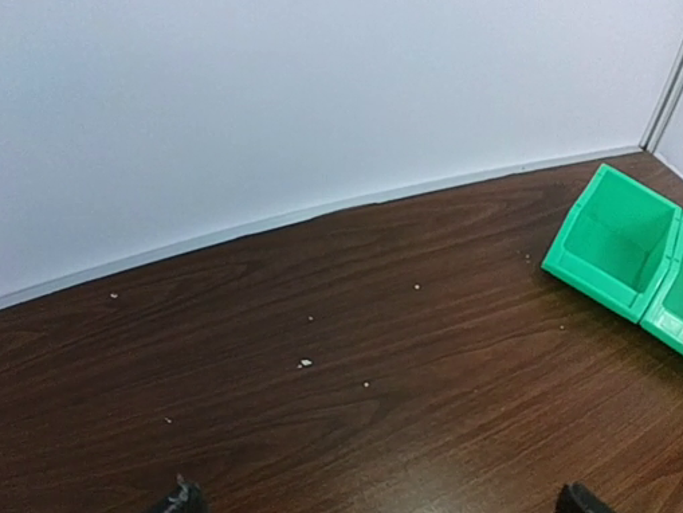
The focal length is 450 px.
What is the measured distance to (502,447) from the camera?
0.324m

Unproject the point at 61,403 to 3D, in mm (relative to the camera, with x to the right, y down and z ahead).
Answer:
(-251, 125, 335)

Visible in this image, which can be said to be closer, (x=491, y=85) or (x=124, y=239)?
(x=124, y=239)

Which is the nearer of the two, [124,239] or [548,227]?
[124,239]

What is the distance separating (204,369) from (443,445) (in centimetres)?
20.9

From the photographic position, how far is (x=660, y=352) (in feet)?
1.274

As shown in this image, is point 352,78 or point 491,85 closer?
point 352,78

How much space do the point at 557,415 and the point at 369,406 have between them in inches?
6.49

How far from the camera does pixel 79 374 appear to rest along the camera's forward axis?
35.8 cm

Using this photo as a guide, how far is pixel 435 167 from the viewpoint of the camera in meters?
0.578

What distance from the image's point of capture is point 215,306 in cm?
42.0

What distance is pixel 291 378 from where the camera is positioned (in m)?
0.369

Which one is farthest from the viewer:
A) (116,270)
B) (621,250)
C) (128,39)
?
(621,250)

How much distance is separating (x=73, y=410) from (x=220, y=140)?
291 millimetres

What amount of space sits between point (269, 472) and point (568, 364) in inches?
11.23

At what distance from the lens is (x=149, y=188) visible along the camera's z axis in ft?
1.435

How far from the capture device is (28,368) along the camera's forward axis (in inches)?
14.04

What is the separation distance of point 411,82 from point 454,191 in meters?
0.156

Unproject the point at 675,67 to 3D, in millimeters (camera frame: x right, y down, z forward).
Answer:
(601, -358, 621)

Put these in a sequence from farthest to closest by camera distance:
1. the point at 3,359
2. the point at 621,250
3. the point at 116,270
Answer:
1. the point at 621,250
2. the point at 116,270
3. the point at 3,359

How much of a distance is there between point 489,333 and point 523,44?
0.361m

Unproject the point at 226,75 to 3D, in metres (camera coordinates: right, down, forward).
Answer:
(-0.109, -0.169, 0.393)

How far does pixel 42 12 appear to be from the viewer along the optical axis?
280mm
